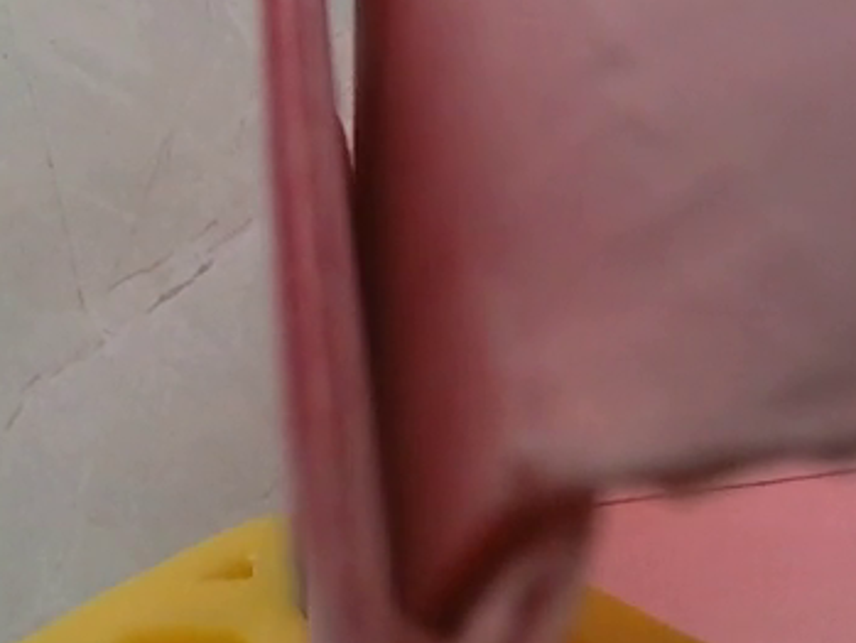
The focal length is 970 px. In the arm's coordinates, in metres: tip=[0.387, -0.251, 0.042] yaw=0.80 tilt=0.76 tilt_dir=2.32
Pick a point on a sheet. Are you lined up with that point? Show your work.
Sheet: pixel (722, 42)
Where the gripper would land, going straight down: (334, 568)
Error right in the picture: about 0.040 m
Error up in the picture: about 0.054 m
Picture right, in the arm's axes = (cos(yaw), sin(yaw)) = (cos(0.80), sin(0.80)) = (0.697, 0.717)
Picture up, in the arm's axes = (-sin(yaw), cos(yaw)) = (-0.717, 0.697)
Move = error right * picture right + error up * picture up = 0.040 * (0.697, 0.717) + 0.054 * (-0.717, 0.697) = (-0.011, 0.066) m
Target = tip + move = (0.387, -0.251) + (-0.011, 0.066) = (0.376, -0.185) m
Distance to move = sqrt((-0.011)^2 + 0.066^2) = 0.067 m
Lined up (within 0.02 m)? 0.067 >= 0.02, so no
